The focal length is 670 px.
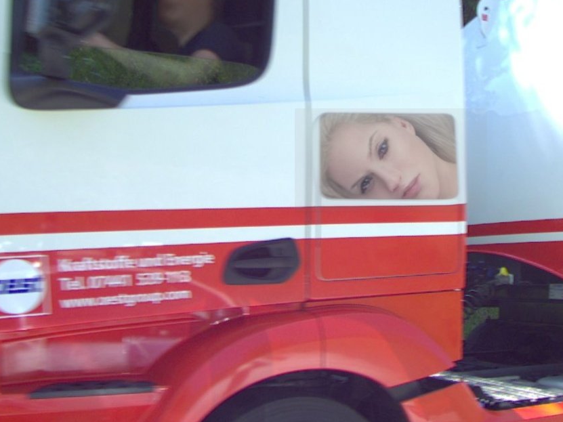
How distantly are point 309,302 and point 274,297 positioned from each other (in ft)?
0.48

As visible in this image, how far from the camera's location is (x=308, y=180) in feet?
8.25

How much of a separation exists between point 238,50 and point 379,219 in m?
0.82

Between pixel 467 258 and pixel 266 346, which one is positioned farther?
pixel 467 258

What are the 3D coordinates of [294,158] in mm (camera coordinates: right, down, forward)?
(47, -184, 2504)

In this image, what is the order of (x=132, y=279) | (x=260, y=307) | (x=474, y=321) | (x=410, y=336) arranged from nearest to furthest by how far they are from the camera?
(x=132, y=279) < (x=260, y=307) < (x=410, y=336) < (x=474, y=321)

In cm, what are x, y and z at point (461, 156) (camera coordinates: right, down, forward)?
(76, -22, 287)

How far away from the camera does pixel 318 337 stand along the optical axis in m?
2.68

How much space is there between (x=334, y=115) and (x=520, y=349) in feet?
4.12

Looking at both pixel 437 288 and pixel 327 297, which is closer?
pixel 327 297

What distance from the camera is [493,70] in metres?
2.99

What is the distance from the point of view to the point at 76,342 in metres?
2.49

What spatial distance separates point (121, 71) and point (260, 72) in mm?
501

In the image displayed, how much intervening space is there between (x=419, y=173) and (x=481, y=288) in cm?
59

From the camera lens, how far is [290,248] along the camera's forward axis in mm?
2457

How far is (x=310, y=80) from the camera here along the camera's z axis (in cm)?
293

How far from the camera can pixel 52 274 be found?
2697mm

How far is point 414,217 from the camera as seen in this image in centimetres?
274

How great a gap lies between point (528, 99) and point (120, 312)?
2.04m

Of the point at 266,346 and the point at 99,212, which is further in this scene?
the point at 266,346

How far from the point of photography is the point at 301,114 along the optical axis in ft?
8.32

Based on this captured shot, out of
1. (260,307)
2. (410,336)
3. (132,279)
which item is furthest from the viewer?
(410,336)

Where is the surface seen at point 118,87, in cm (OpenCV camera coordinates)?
(-55, -40, 231)
